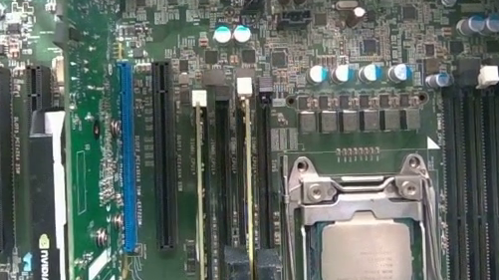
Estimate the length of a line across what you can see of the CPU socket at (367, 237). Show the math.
Real span ≈ 7.7 cm
Edges: (285, 240), (440, 236)
Span in the image = √((440 − 285)² + (240 − 236)²) = 155 px
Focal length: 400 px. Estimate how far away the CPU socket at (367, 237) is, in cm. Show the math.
Depth = focal length × real span / span in the image = 400 × 7.7 / 155 = 19.9 cm
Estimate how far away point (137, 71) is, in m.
0.197
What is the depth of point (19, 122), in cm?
19.6
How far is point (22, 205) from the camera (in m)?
0.196
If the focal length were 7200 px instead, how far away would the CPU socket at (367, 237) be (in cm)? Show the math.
Depth = focal length × real span / span in the image = 7200 × 7.7 / 155 = 357.7 cm
